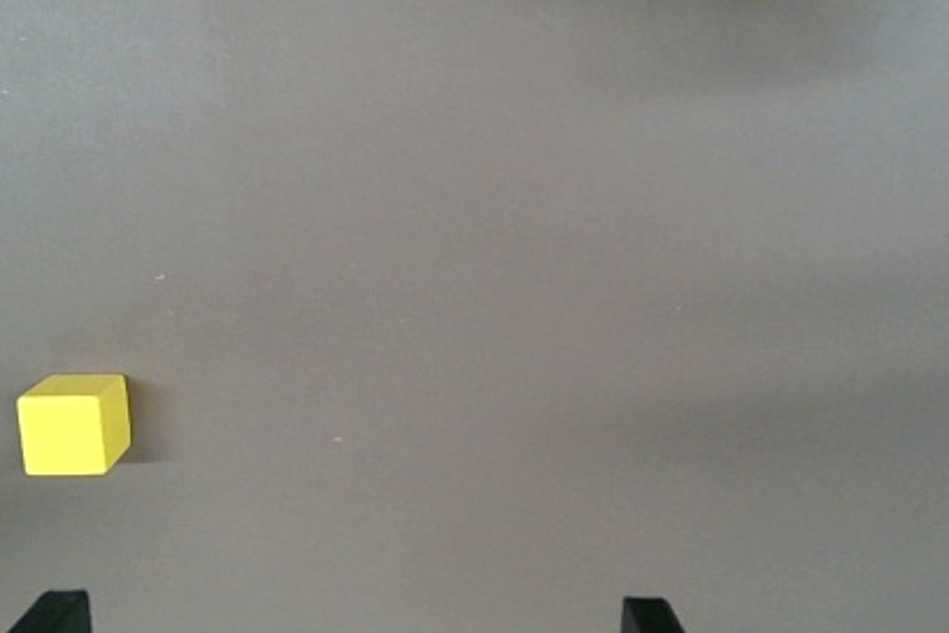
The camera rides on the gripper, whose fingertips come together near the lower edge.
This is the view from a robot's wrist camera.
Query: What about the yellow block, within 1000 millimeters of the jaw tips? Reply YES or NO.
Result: YES
